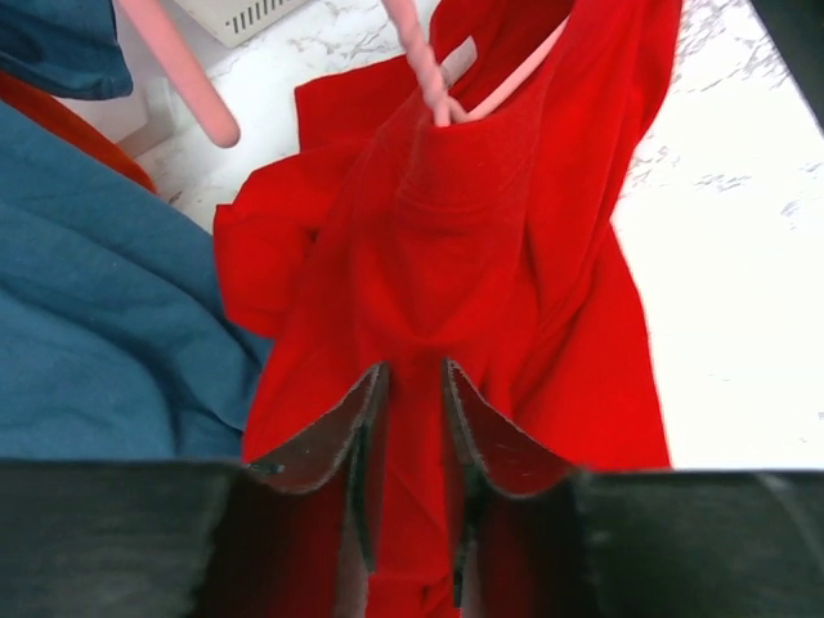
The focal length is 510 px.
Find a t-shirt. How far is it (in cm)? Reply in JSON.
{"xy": [407, 243], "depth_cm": 15.9}
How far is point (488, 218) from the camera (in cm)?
15.2
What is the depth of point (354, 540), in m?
0.080
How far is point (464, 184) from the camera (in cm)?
14.5
